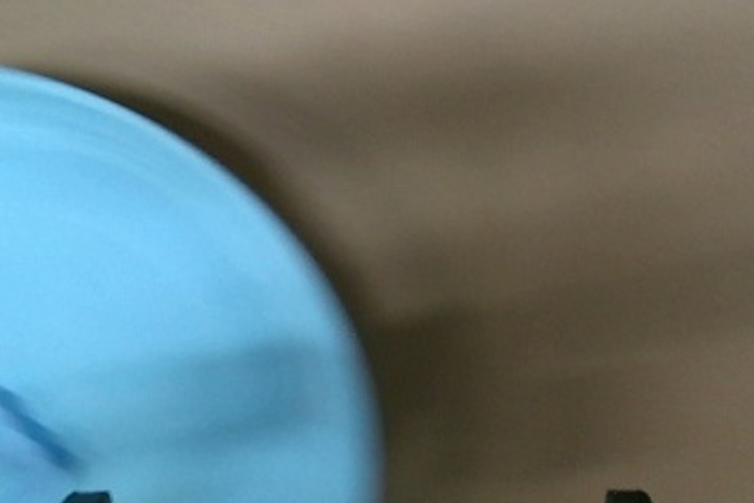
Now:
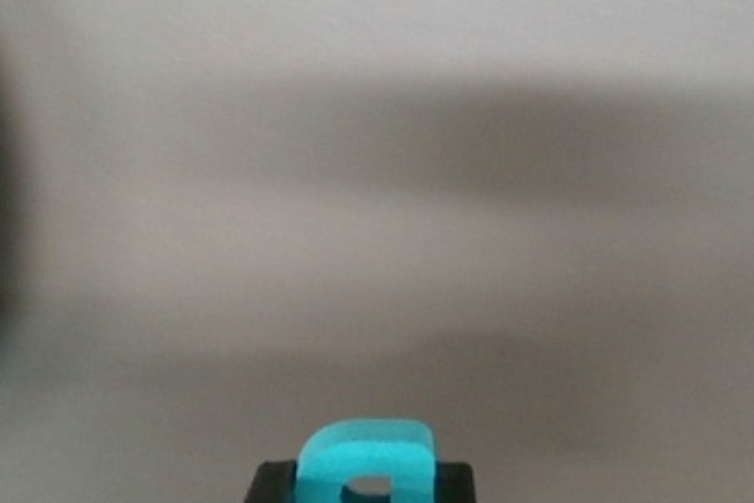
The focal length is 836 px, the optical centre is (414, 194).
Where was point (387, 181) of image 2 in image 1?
[749, 225]
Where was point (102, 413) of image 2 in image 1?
out of view
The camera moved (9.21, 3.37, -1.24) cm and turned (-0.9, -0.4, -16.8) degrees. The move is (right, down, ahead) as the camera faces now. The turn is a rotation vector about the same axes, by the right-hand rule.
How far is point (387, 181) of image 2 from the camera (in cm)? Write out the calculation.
Same point in image 1: (749, 225)
Lens distortion: small
Without the rotation = (749, 225) rotated by (0.9, 0.4, 16.8) degrees = (734, 309)
Parallax in x = 734 - 387 = 347 px
Pixels from centre = 734 - 414 = 320 px
Depth = (focal length * move right - pixels from centre * move ahead) / parallax = (836 * 9.21 - 320 * (-1.24)) / 347 = (7699.56 - (-396.8)) / 347 = 8096.36 / 347 = 23.3 cm
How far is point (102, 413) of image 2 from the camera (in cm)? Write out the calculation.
Same point in image 1: out of view, so can't triangulate
Depth ~ 25.9 cm
